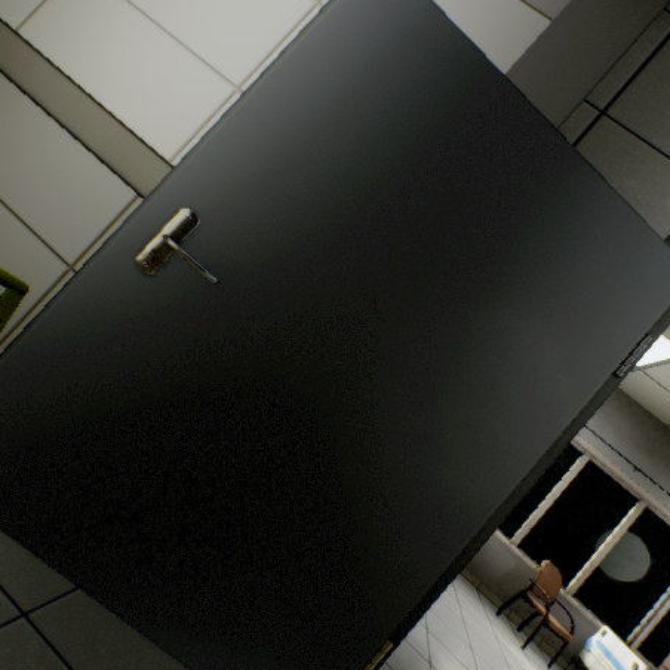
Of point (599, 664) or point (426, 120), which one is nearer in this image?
point (426, 120)

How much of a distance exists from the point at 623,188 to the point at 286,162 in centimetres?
124

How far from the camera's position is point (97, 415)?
1426mm

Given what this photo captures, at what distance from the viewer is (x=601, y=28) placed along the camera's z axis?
1.83 meters

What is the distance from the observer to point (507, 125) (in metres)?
1.49

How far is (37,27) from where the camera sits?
226cm

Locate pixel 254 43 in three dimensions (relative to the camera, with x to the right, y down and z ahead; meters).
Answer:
(-0.33, -1.22, 2.08)

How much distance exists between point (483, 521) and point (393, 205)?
1049 millimetres

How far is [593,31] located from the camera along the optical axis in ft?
6.00

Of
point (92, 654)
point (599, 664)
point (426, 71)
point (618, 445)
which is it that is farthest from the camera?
point (618, 445)

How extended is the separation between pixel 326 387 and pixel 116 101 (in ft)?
5.25

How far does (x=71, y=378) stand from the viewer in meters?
1.42

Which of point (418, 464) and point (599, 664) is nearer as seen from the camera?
point (418, 464)

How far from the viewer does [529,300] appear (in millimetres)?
1497

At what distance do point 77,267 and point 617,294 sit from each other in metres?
2.03

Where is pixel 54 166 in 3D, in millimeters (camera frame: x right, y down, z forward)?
(-1169, -700, 2113)

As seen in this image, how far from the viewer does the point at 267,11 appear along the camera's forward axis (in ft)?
6.88

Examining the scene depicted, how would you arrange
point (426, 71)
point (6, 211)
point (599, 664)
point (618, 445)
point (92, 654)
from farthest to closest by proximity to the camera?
1. point (618, 445)
2. point (599, 664)
3. point (6, 211)
4. point (426, 71)
5. point (92, 654)

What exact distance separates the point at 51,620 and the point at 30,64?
2.16 m

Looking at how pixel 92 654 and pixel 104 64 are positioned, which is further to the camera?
pixel 104 64

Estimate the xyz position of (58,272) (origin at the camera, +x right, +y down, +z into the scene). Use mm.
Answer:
(-1111, -250, 2017)

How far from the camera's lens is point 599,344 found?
1.51 meters

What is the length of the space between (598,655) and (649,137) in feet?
18.5
